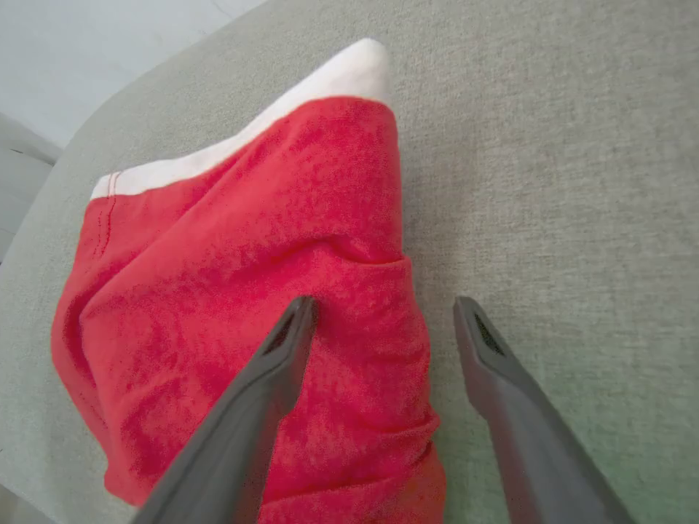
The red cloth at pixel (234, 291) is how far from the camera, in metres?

0.124 m

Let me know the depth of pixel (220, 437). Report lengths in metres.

0.068 m

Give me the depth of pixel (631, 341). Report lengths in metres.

0.090 m

